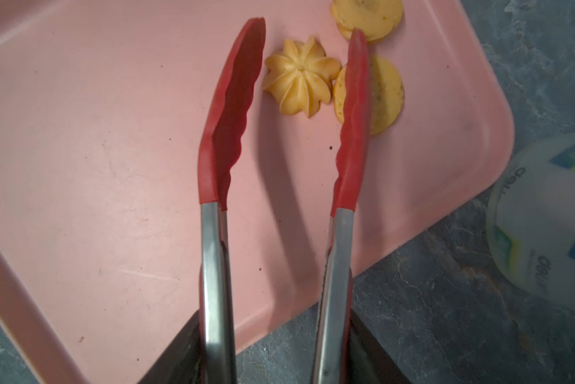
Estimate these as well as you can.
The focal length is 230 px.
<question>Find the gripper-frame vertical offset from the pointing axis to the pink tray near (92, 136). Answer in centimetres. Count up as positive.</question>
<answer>5.5</answer>
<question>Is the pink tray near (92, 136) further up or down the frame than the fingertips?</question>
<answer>up</answer>
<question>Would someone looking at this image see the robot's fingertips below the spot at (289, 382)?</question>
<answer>no</answer>
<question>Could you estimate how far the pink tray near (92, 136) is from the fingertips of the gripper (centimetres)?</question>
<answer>14.1</answer>
